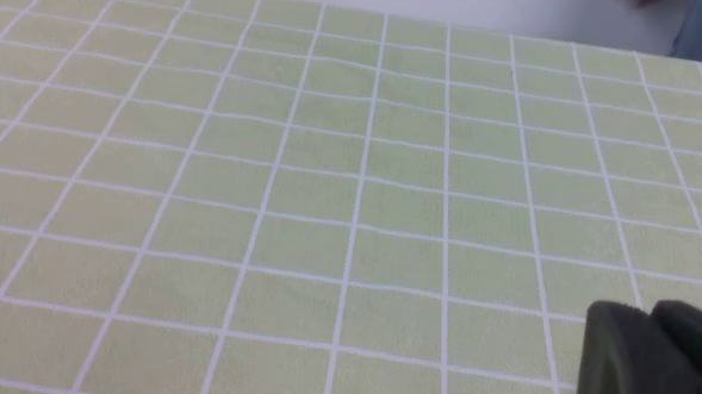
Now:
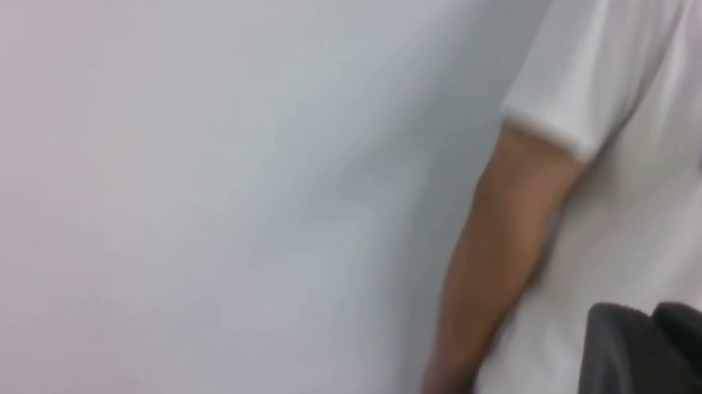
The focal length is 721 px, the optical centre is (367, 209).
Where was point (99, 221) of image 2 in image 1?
out of view
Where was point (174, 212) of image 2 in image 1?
out of view
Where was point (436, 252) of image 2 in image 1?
out of view
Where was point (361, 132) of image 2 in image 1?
out of view
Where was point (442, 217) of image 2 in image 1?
out of view
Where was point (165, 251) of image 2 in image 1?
out of view
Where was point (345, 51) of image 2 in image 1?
out of view
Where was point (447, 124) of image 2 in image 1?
out of view
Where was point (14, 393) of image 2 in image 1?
out of view
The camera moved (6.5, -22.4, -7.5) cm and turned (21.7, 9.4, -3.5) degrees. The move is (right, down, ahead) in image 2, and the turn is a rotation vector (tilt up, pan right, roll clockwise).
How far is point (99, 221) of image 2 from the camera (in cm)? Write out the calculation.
Match in image 1: out of view, so can't triangulate
Depth by eye: about 79.5 cm
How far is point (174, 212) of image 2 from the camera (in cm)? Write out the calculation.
Match in image 1: out of view, so can't triangulate
Depth by eye: about 80.0 cm
